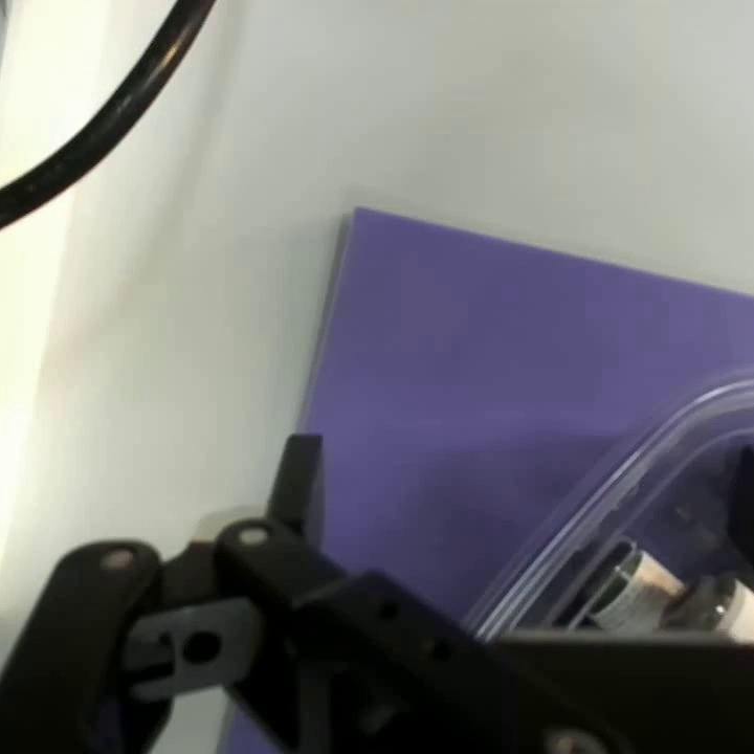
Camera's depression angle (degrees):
77
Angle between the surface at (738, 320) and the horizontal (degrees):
0
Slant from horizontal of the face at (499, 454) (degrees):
1
